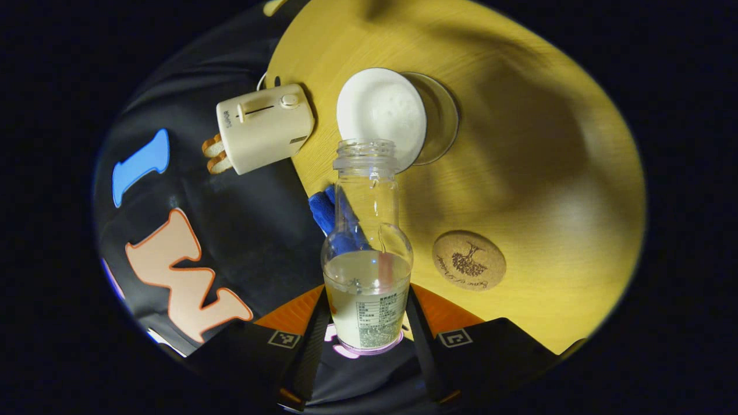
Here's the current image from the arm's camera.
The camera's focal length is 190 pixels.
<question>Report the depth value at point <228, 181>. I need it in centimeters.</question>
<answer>Around 35.9 cm.</answer>
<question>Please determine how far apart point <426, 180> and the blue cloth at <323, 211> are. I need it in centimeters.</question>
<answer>Roughly 17.9 cm in a straight line.</answer>
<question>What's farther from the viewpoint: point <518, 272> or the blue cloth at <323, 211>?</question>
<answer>The blue cloth at <323, 211> is farther.</answer>
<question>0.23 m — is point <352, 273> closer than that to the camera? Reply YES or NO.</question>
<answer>YES</answer>
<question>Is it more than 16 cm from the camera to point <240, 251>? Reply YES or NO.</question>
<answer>YES</answer>
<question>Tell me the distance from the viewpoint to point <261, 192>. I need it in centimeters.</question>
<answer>Around 41.5 cm.</answer>
